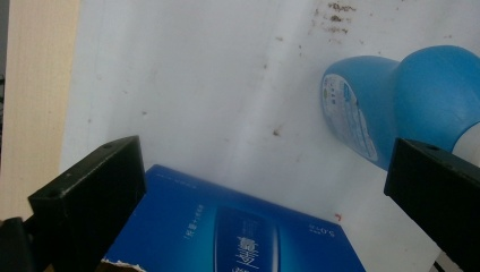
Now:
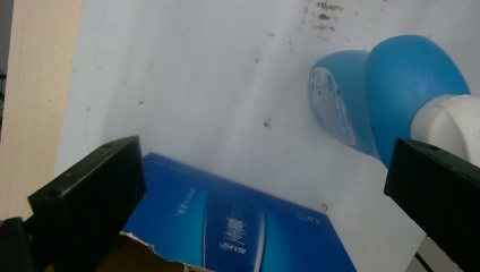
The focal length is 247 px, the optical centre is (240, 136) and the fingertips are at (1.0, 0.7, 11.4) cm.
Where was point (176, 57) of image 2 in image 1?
[178, 64]
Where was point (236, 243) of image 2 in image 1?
[249, 267]
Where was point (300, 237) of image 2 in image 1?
[315, 254]
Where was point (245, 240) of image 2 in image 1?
[258, 263]
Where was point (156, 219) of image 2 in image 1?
[164, 245]
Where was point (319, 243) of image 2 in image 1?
[335, 259]
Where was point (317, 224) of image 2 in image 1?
[331, 237]
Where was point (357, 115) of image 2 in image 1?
[380, 130]
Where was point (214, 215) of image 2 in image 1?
[225, 235]
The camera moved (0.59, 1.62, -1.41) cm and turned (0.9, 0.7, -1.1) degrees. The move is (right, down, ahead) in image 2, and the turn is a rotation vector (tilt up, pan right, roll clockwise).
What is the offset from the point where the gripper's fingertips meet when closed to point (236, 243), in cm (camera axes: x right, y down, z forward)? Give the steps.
Same point in image 1: (249, 267)
Lens distortion: small
With the camera's turn undone = (249, 267) rotated by (-0.9, -0.7, 1.1) degrees = (243, 272)
Shift in y = 272 − 243 = 29 px
Pixels from centre = 272 − 136 = 136 px
Depth = (focal length × move down − pixels from centre × move ahead) ÷ shift = (247 × 1.62 − 136 × (-1.41)) ÷ 29 = (400.14 − (-191.76)) ÷ 29 = 591.9 ÷ 29 = 20.4 cm
Right of the camera = (x − centre x) × depth ÷ focal length = (236 − 240) × 20.4 ÷ 247 = -0.3 cm
Down from the camera = (y − centre y) × depth ÷ focal length = (243 − 136) × 20.4 ÷ 247 = 8.8 cm
From the fingertips = (right, down, depth) − fingertips = (-0.3, 8.8, 20.4) − (1.0, 0.7, 11.4) = (-1.3, 8.1, 9.0) cm
If I closed now, would that point be between the fingertips? no
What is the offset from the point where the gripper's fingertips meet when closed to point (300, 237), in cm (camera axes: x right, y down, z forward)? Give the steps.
Same point in image 1: (315, 254)
Lens distortion: small
With the camera's turn undone = (315, 254) rotated by (-0.9, -0.7, 1.1) degrees = (310, 260)
Shift in y = 260 − 237 = 23 px
Pixels from centre = 260 − 136 = 124 px
Depth = (focal length × move down − pixels from centre × move ahead) ÷ shift = (247 × 1.62 − 124 × (-1.41)) ÷ 23 = (400.14 − (-174.84)) ÷ 23 = 574.98 ÷ 23 = 25.0 cm
Right of the camera = (x − centre x) × depth ÷ focal length = (300 − 240) × 25.0 ÷ 247 = 6.1 cm
Down from the camera = (y − centre y) × depth ÷ focal length = (237 − 136) × 25.0 ÷ 247 = 10.2 cm
From the fingertips = (right, down, depth) − fingertips = (6.1, 10.2, 25.0) − (1.0, 0.7, 11.4) = (5.1, 9.5, 13.6) cm
If I closed now, would that point be between the fingertips? no
